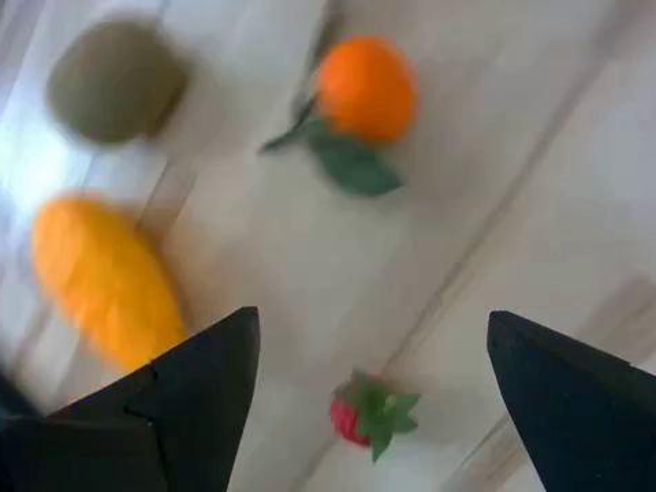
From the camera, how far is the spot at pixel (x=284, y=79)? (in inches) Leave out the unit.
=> 8.9
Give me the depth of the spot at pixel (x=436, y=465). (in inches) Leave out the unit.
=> 8.4
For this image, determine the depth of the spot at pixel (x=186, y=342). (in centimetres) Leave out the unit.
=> 8.5
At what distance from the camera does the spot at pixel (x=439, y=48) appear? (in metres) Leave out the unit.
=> 0.198
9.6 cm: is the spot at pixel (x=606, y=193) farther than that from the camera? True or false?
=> True.
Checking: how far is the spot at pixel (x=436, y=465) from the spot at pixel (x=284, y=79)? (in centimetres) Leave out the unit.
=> 20.5
